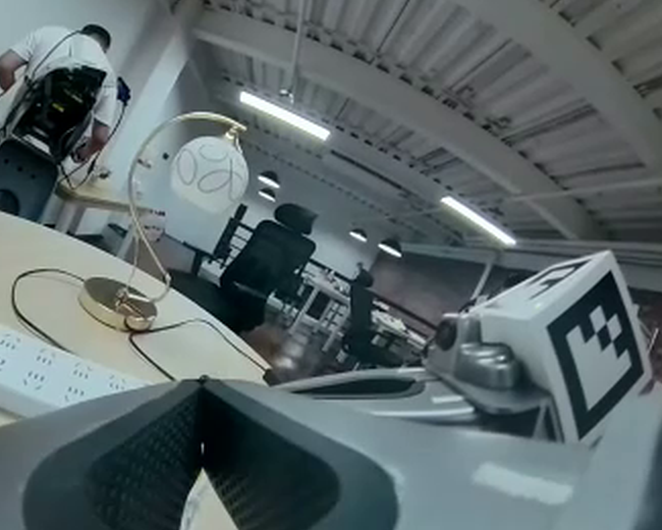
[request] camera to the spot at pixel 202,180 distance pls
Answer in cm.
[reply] 40.6 centimetres
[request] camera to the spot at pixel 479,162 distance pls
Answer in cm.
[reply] 331.6 centimetres
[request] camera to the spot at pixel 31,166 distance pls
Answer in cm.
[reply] 74.3 centimetres
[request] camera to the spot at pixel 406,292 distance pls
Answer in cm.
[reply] 545.5 centimetres
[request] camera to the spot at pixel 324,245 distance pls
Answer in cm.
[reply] 513.6 centimetres
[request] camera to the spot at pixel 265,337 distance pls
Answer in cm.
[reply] 336.8 centimetres
